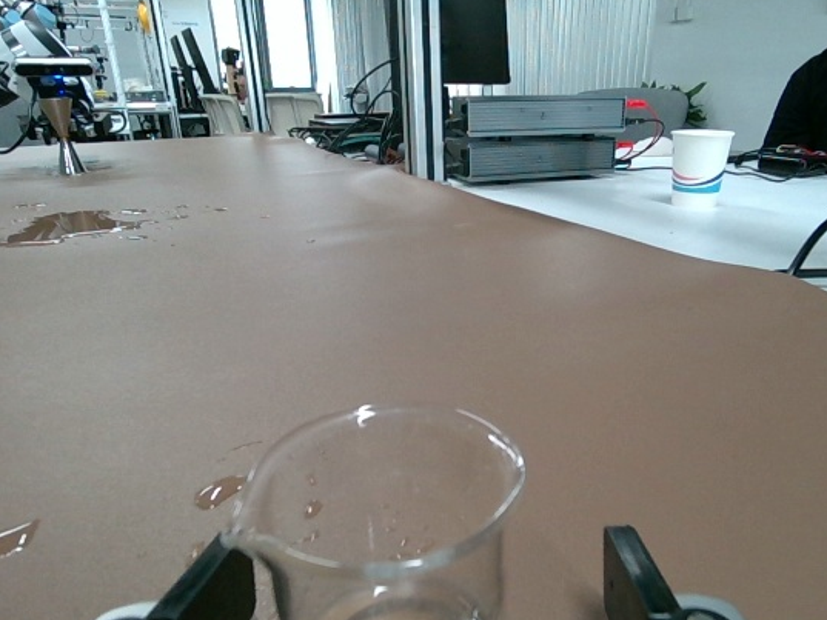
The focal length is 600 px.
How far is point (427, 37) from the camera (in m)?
0.708
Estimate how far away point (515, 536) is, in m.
0.179
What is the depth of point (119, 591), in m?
0.161
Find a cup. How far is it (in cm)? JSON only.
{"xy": [371, 511], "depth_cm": 17.6}
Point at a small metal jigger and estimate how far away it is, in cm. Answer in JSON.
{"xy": [54, 106], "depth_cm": 89.7}
